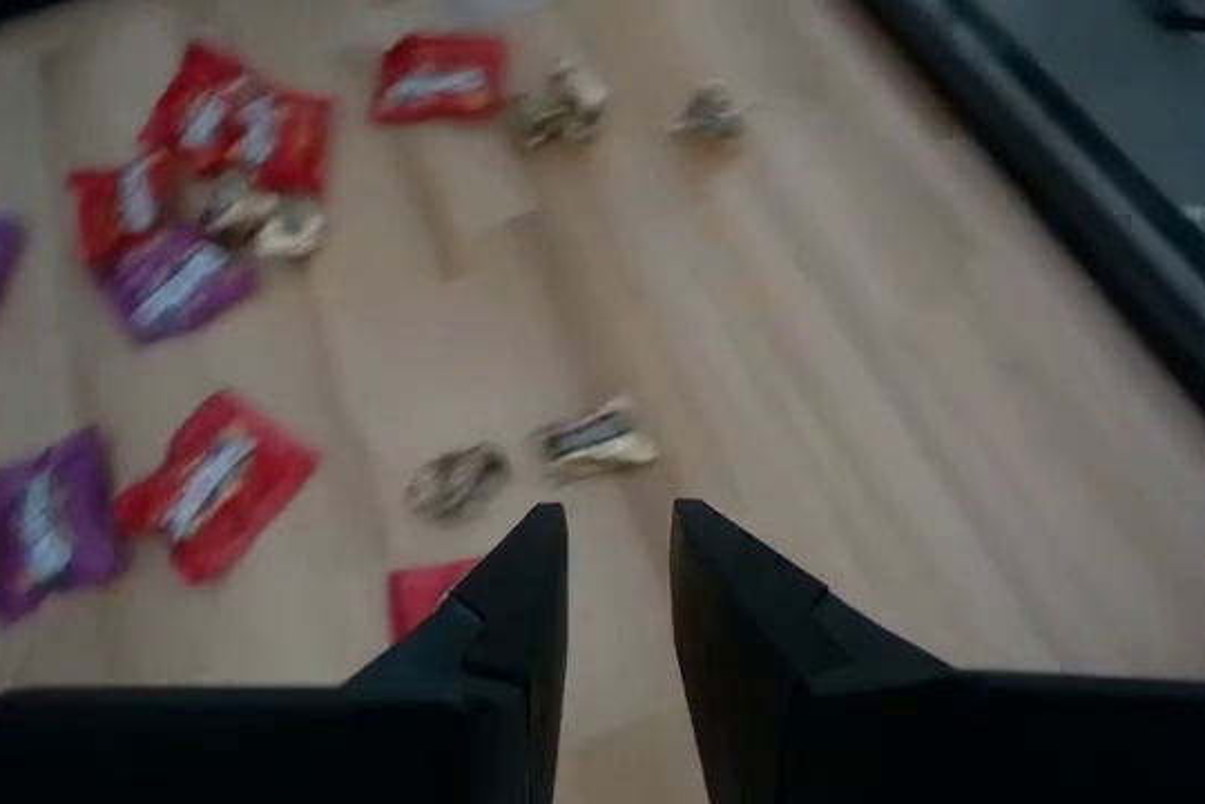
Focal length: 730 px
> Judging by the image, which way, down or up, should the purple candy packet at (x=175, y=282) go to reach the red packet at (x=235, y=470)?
down
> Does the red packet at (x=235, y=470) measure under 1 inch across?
No.
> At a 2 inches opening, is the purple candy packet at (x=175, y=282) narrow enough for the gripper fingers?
No.
